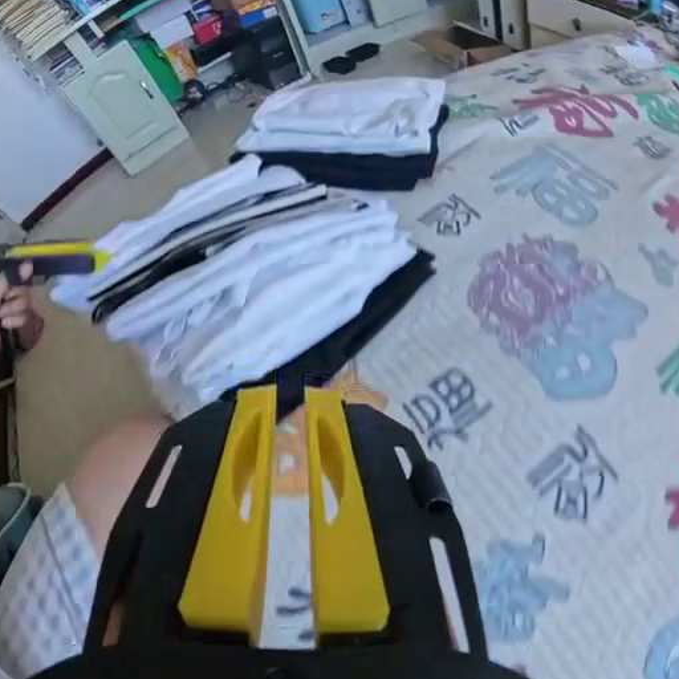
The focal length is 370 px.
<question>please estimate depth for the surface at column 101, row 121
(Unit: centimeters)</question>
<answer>Approximately 166.1 cm.</answer>
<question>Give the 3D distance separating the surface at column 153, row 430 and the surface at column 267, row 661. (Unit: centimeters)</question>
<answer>Approximately 40.4 cm.</answer>
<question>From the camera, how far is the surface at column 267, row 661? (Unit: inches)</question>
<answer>Approximately 1.6 in.</answer>
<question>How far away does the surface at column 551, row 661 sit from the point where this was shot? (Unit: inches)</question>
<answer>Approximately 8.3 in.</answer>
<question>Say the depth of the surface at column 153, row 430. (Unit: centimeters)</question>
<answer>Approximately 38.3 cm.</answer>
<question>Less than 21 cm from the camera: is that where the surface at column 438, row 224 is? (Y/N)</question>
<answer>N.</answer>
